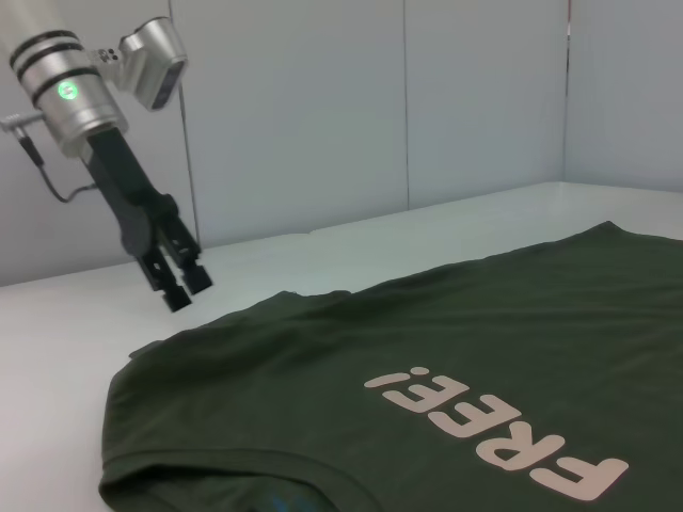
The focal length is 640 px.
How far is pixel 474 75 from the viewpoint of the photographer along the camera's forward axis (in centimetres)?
116.4

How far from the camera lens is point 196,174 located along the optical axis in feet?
2.999

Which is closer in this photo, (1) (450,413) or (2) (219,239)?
(1) (450,413)

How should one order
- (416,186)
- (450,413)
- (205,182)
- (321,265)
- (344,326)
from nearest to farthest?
(450,413) < (344,326) < (321,265) < (205,182) < (416,186)

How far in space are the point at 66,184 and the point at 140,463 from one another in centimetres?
56.6

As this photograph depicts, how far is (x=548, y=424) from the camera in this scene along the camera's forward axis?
0.388 meters

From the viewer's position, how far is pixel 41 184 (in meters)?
0.810

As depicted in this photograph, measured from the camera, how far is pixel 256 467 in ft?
1.173

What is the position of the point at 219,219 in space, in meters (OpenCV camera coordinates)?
(-0.187, -0.058, 0.943)

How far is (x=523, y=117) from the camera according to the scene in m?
1.249

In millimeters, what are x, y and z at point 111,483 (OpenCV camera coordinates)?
(-125, 119, 345)

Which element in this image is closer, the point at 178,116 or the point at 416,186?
the point at 178,116

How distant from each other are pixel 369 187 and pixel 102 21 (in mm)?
468

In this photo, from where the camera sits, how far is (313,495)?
331 mm

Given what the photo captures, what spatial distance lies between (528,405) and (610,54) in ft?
3.241

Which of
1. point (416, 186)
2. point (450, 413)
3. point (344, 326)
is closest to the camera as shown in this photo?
point (450, 413)

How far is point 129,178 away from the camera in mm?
484

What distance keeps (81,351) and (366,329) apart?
9.61 inches

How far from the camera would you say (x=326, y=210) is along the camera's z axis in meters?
1.043

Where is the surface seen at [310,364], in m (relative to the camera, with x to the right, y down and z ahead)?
(-0.029, 0.080, 0.490)

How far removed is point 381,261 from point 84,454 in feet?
1.507

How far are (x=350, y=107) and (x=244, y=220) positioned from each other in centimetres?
25.3

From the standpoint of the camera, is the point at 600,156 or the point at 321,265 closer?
the point at 321,265
